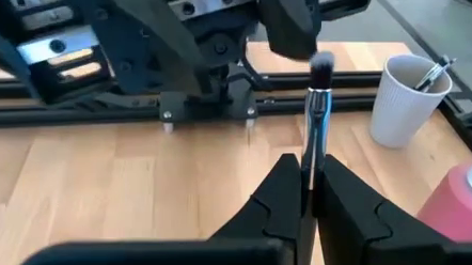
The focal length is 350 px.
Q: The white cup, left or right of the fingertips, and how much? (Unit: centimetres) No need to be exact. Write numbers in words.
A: Right: fourteen centimetres.
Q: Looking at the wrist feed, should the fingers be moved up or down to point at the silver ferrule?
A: Up.
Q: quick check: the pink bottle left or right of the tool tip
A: Right.
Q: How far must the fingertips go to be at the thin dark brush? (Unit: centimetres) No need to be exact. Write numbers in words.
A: Three centimetres.
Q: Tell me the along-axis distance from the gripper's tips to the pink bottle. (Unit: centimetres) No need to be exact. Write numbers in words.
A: Twelve centimetres.
